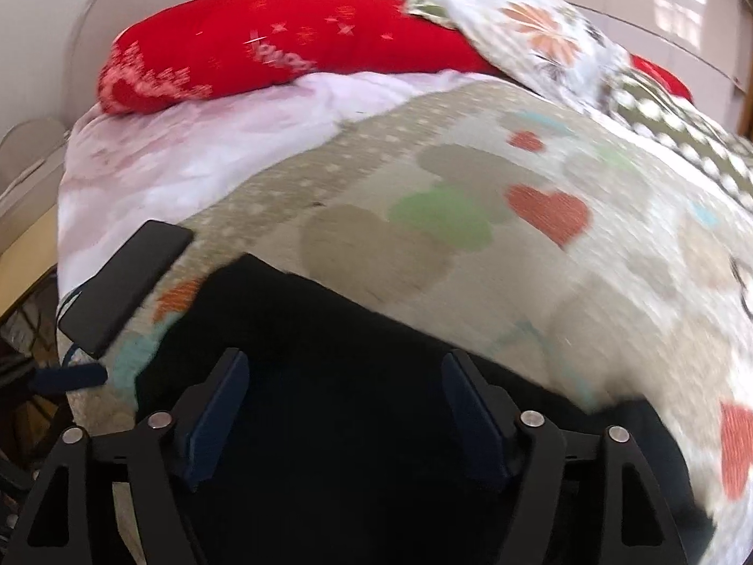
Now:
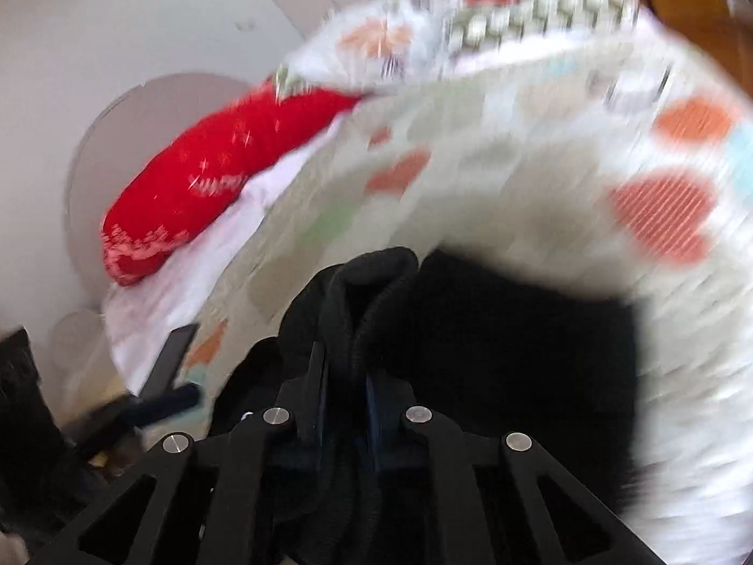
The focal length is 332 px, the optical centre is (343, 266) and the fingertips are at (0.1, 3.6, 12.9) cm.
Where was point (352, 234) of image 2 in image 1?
[494, 257]
